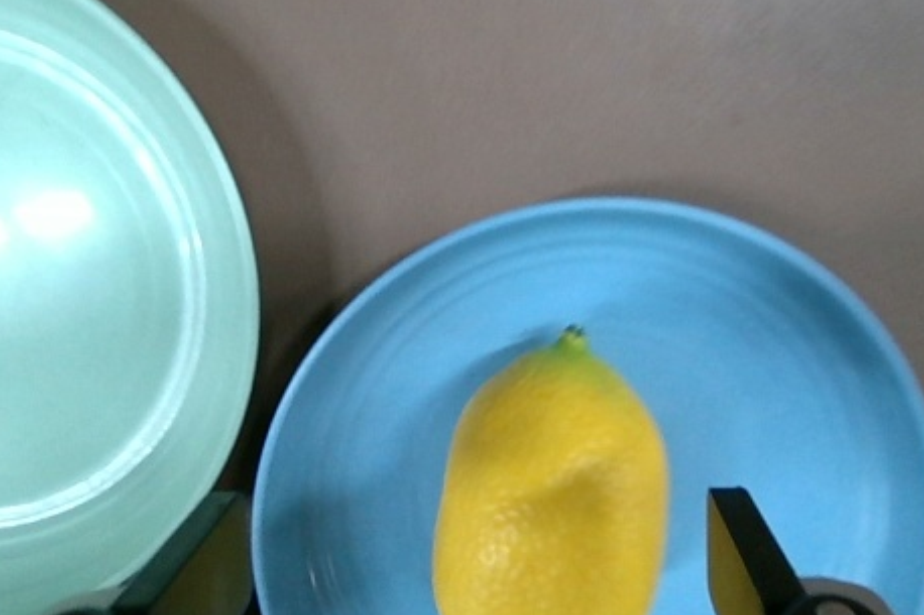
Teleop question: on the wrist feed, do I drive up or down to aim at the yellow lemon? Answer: down
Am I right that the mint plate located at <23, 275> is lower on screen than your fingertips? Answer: no
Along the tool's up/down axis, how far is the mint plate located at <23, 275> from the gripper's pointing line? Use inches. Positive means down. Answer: -1.5
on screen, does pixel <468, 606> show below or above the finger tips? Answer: below
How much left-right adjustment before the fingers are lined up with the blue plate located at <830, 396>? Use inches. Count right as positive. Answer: 3.9
